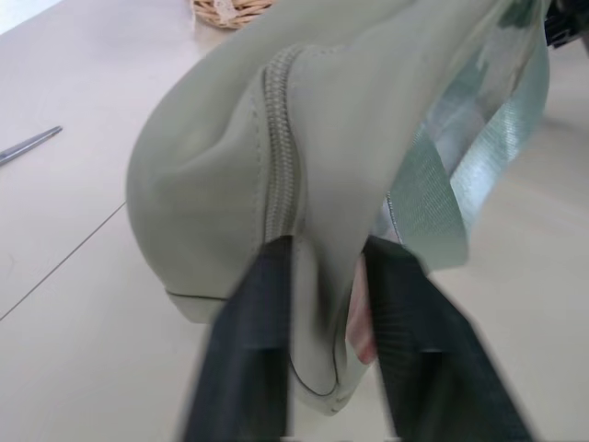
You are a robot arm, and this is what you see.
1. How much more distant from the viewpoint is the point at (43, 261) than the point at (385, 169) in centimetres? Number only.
17.3
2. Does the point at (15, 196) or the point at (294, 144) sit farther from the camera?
point at (15, 196)
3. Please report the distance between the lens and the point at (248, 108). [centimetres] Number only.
9.5
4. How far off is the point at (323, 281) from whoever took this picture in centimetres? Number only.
9.0
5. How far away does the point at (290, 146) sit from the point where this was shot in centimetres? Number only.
9.3
